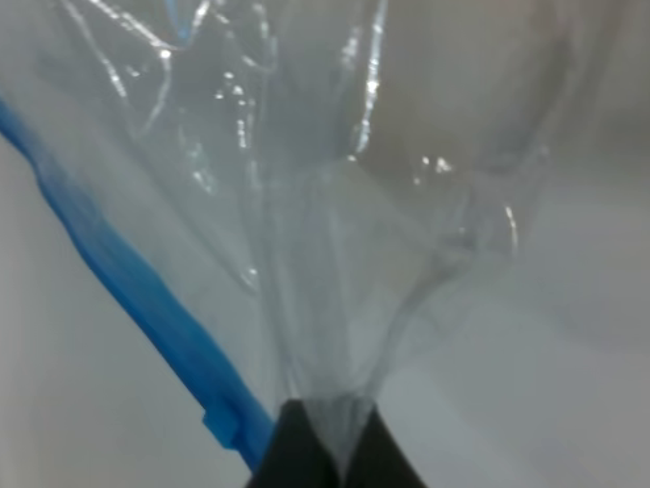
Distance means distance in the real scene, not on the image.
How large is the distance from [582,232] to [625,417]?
0.038 meters

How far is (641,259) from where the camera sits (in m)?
0.154

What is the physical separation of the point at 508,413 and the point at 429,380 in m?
0.025

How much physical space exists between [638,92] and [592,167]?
0.057 feet

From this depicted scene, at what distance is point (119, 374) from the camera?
0.351 m

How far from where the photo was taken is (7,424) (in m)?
0.485

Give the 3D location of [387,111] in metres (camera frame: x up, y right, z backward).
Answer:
(0.034, 0.016, -0.204)

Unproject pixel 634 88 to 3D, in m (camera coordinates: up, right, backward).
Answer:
(0.029, 0.058, -0.151)

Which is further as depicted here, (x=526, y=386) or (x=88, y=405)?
(x=88, y=405)

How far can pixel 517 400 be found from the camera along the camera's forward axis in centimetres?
18.4

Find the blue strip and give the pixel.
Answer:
[121,290]

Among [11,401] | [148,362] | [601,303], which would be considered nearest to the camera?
[601,303]

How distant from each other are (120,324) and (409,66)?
0.198 meters

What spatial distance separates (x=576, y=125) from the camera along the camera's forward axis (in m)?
0.164

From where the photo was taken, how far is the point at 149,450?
1.107 ft

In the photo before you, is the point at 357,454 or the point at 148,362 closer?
the point at 357,454

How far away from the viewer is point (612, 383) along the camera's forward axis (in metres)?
0.163

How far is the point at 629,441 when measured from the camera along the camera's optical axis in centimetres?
16.1
